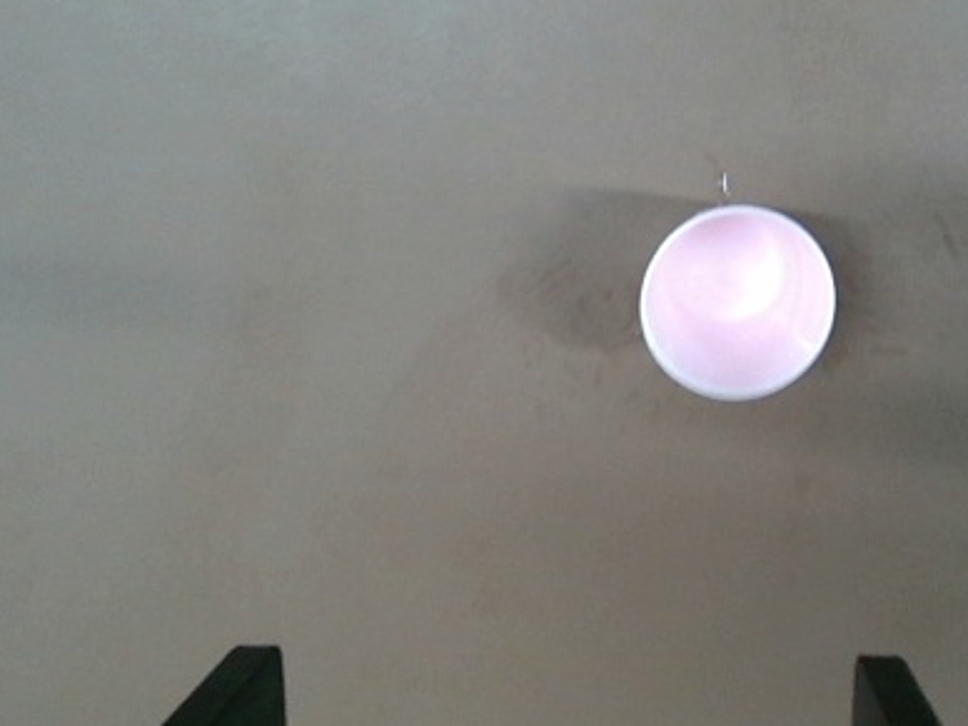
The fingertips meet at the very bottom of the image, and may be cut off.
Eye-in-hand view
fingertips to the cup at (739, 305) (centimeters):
28.3
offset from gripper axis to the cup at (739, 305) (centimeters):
5.8 right and 5.5 up
